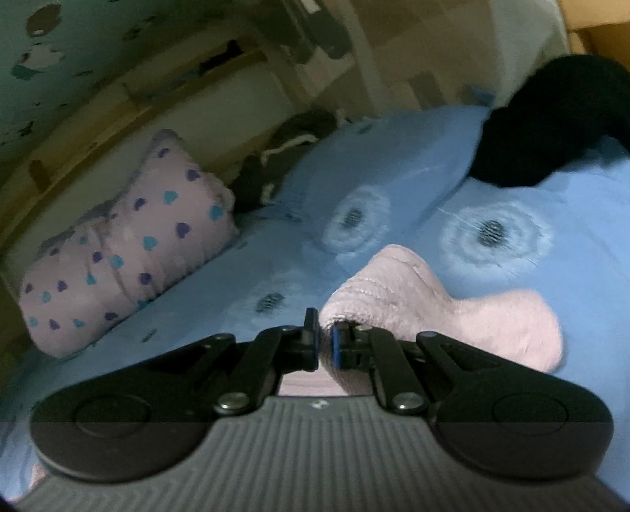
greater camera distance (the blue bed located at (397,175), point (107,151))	point (107,151)
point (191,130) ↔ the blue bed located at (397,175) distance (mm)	1144
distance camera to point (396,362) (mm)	73
